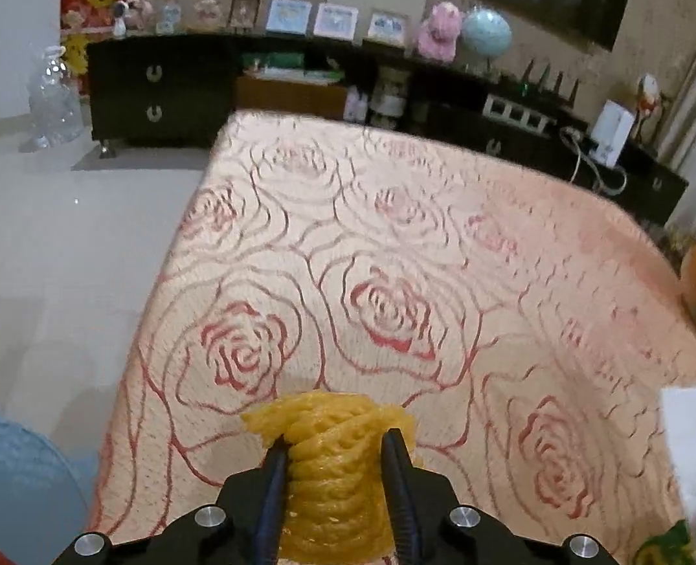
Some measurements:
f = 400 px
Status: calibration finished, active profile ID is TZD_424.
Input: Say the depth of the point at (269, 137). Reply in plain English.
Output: Estimated at 450 mm.
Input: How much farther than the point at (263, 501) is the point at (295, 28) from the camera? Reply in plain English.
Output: Looks like 991 mm.
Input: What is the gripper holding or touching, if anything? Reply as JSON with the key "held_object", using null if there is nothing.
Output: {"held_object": "yellow foam fruit net"}
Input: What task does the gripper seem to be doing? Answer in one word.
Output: Grasping
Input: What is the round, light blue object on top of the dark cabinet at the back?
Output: A globe
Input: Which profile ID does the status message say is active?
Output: TZD_424
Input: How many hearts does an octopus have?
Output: Three hearts
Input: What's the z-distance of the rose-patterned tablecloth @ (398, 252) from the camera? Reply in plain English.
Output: Roughly 312 mm from the viewpoint.
